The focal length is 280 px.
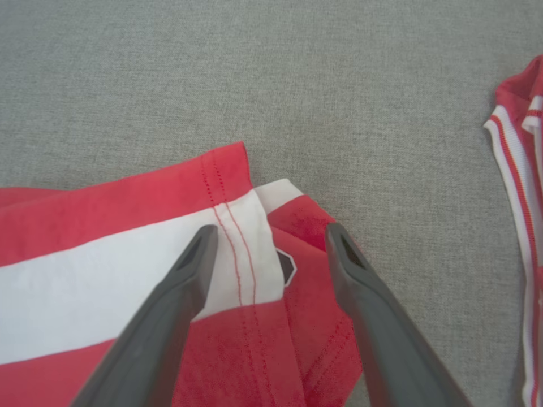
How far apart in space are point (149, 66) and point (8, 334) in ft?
0.542

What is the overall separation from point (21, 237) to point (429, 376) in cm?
16.4

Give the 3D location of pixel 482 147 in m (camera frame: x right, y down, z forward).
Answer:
(0.112, -0.030, 0.143)

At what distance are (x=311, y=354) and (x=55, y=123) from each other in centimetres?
20.0

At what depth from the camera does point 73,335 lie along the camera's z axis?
0.116 m

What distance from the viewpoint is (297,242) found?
119 millimetres

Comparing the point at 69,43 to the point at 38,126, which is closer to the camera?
the point at 38,126

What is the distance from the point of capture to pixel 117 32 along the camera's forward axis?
0.653ft

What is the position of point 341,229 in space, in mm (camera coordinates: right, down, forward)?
(27, 10, 104)

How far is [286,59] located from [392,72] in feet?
0.207

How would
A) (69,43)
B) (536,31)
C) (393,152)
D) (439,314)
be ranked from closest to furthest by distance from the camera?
(439,314) < (393,152) < (536,31) < (69,43)

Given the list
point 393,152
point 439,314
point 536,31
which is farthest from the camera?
point 536,31

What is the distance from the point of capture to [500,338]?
117 mm

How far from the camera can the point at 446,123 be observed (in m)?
0.149

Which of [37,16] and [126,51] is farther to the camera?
[37,16]

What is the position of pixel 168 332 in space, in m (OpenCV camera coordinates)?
(-0.025, 0.032, 0.066)

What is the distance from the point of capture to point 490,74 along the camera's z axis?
0.158m

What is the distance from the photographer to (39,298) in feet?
0.398

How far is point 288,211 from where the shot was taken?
0.424ft

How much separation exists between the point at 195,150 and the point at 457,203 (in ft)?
0.464

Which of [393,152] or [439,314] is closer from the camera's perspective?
[439,314]

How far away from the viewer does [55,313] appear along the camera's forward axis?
11.9cm
